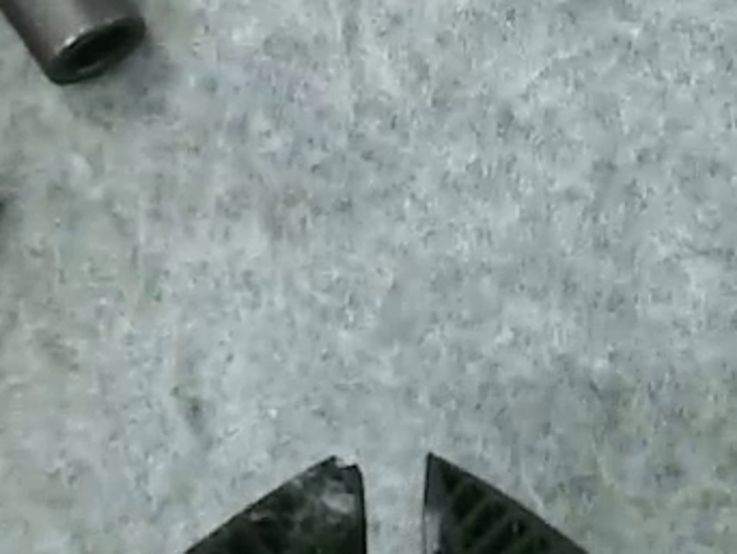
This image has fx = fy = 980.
Query: what depth is the spot at pixel [300, 100] at
Round it.
Result: Roughly 17 cm
Query: Please give distance of the spot at pixel [190, 24] from the spot at pixel [460, 453]. Round it.
Result: Roughly 9 cm
Query: How far is the spot at pixel [707, 98] from me, looking through this camera? Round it.
Result: Roughly 18 cm
Query: Distance of the spot at pixel [697, 285] from the lens? Round it.
Result: Roughly 17 cm
Query: For this image, determine the depth of the spot at pixel [246, 100]. Round it.
Result: Roughly 17 cm
